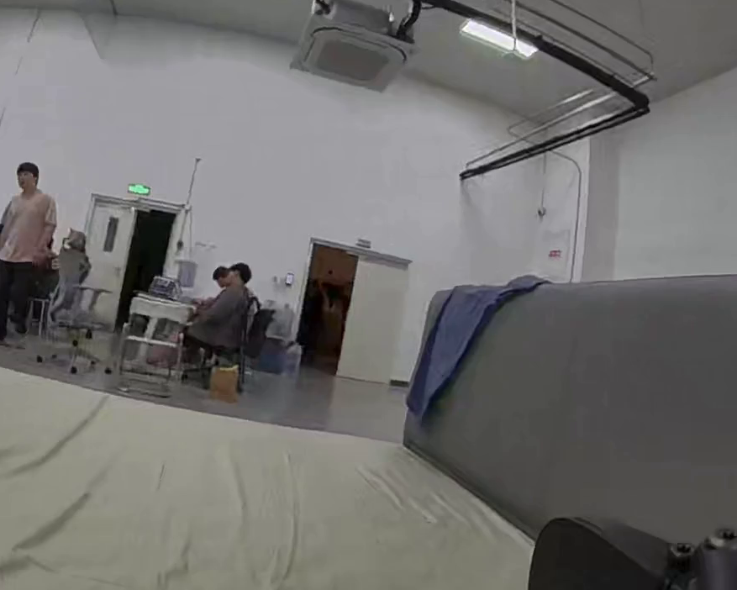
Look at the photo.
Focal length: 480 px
Prompt: Where along the depth axis is point column 202, row 251, counting from the camera? [meters] No need to be exact.
Response: 6.8

Prompt: Which one is deeper in the image, point column 430, row 171 or point column 195, row 423?
Response: point column 430, row 171

Prompt: What's the as-the-crow-flies distance from point column 143, row 497 to point column 202, row 251? [meters] No need to be exact.
Response: 6.6

Prompt: From the camera's viewpoint, is point column 256, row 173 closer in than point column 143, row 497?
Response: no

Prompt: What's the camera's distance to point column 243, row 208? [meters] No need to be exact.
Response: 7.1

Prompt: How far away from the viewer does point column 147, row 147 sit? [meters] No need to be exact.
Response: 6.6

Prompt: What distance is there between point column 195, row 423 and point column 430, row 171? [meters] No need to be exact.
Response: 7.4

